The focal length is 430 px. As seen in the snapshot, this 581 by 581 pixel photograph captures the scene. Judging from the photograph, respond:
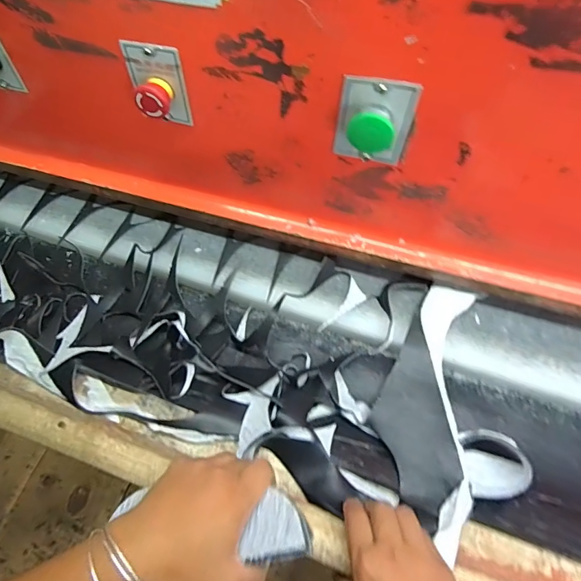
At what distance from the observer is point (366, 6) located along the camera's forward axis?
28.3cm

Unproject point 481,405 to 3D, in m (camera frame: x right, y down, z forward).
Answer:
(0.207, 0.121, 0.534)

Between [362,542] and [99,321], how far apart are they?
1.224 ft

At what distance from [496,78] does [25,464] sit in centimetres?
144.4

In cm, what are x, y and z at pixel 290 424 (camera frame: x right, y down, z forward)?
(-0.4, 13.6, 48.8)

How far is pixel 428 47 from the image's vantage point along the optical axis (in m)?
0.30

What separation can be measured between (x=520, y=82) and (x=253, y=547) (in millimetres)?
405

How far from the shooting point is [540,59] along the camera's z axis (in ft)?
0.96

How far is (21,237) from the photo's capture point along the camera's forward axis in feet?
1.93

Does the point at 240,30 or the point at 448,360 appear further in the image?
the point at 448,360

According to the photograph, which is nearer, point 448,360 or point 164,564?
point 164,564

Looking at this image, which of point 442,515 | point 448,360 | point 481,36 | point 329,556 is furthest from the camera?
point 448,360

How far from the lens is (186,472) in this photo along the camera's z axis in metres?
0.39

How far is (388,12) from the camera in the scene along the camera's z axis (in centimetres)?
28.5

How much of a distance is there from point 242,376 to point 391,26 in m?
0.38

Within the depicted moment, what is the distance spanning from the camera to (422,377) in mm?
515

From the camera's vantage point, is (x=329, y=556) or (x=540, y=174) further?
(x=329, y=556)

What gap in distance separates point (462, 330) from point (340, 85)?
32.5cm

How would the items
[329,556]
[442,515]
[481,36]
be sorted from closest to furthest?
[481,36] < [329,556] < [442,515]

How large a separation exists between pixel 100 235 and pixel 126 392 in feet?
0.70

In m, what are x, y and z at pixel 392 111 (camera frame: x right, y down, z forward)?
(0.086, -0.155, 0.358)

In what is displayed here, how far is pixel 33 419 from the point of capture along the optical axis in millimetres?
443

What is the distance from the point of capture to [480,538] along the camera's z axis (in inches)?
18.44
